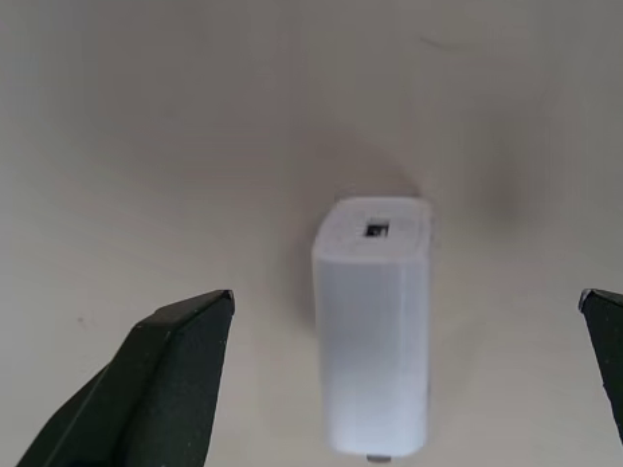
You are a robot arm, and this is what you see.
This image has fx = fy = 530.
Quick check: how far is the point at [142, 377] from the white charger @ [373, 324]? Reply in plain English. Straight-line distance, the point at [142, 377] to the white charger @ [373, 324]: 52 mm.
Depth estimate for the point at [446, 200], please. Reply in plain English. From the viewpoint of this photo, the point at [446, 200] is 128 mm away.
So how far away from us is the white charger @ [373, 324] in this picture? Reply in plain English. In camera coordinates, the white charger @ [373, 324] has a depth of 107 mm.
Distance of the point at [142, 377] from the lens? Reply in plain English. The distance from the camera to the point at [142, 377] is 68 mm.
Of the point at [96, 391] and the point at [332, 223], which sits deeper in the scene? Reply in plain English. Of the point at [96, 391] and the point at [332, 223], the camera is farther from the point at [332, 223].
